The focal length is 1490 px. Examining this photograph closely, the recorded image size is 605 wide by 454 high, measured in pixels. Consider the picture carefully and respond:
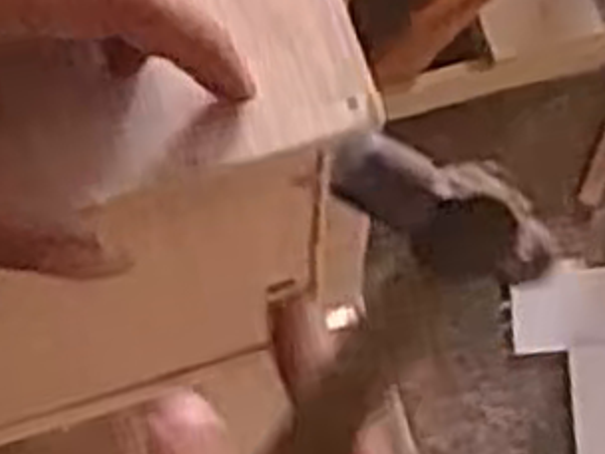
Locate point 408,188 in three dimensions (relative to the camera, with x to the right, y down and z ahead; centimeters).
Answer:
(2.6, -0.9, 36.2)

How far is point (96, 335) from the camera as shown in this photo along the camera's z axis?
0.587 metres

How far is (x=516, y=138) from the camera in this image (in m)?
1.537

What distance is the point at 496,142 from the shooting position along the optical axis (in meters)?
1.540

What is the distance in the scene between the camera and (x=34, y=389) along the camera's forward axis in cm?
58.4

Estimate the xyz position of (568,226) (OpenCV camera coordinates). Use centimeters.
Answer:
(27.1, -0.1, 150.8)

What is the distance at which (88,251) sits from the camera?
1.305 feet

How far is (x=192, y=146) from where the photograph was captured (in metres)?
0.408

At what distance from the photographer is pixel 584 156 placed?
153.9cm

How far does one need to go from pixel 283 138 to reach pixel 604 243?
3.773 feet

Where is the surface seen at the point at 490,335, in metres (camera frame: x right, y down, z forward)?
(0.191, 0.110, 1.501)

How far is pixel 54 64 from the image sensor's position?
1.325 feet

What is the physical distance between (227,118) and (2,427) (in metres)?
0.226

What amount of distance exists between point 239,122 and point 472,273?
82mm

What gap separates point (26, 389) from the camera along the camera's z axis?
1.914 feet
